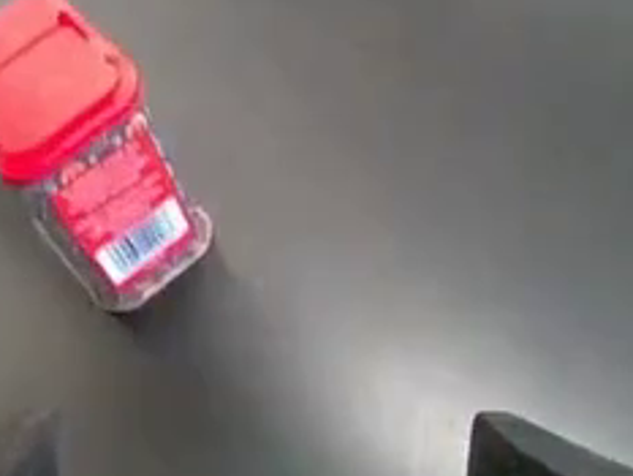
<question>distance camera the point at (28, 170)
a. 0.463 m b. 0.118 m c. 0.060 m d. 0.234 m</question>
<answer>d. 0.234 m</answer>
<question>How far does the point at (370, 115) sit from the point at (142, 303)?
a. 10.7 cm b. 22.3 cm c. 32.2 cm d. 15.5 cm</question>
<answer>a. 10.7 cm</answer>
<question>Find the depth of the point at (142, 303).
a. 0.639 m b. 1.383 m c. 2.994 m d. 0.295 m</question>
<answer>d. 0.295 m</answer>
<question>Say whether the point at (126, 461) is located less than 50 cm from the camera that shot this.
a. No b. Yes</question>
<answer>b. Yes</answer>
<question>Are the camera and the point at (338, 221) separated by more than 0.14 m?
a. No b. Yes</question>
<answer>b. Yes</answer>
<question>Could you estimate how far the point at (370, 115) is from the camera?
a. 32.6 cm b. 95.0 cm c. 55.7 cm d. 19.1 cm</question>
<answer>a. 32.6 cm</answer>
